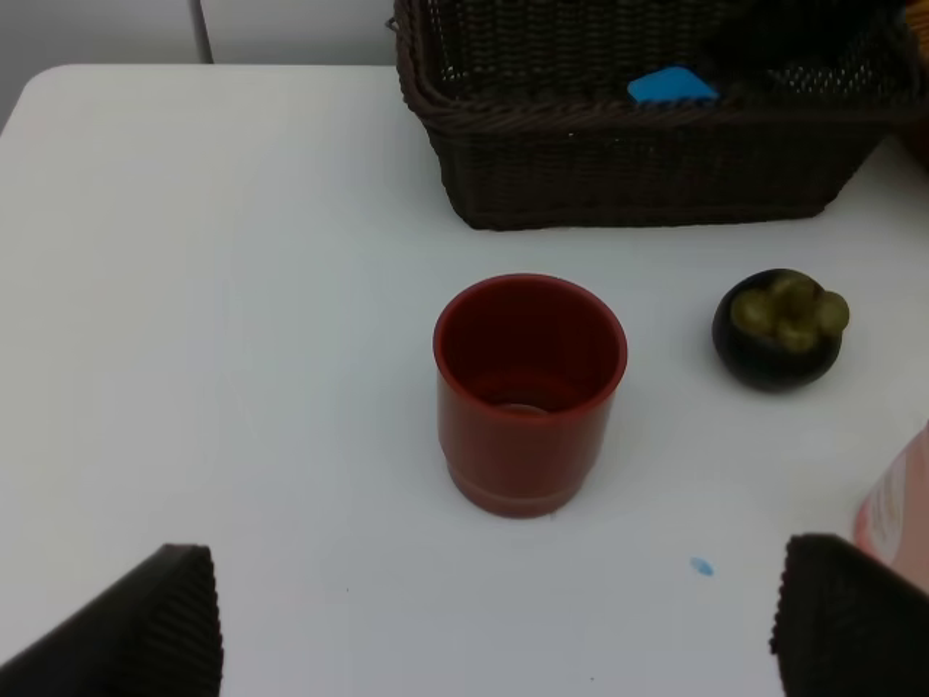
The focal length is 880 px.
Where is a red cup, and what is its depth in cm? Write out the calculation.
Pixel: (527, 344)
Opposite edges: (530, 275), (530, 516)
Size in pixels = 516 - 275 = 241 px
True size ~ 11.0 cm
Distance from the camera = focal length * true size / size in pixels = 880 * 11.0 / 241 = 40.2 cm
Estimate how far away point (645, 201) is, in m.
0.52
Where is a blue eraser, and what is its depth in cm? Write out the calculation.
Pixel: (672, 83)
Opposite edges: (628, 86), (704, 82)
Size in pixels = sqrt((704 - 628)**2 + (86 - 82)**2) = 76 px
True size ~ 4.8 cm
Distance from the camera = focal length * true size / size in pixels = 880 * 4.8 / 76 = 55.6 cm
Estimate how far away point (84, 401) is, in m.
0.44
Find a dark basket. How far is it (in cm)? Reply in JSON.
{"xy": [514, 83], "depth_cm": 61.4}
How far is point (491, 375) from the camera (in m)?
0.43
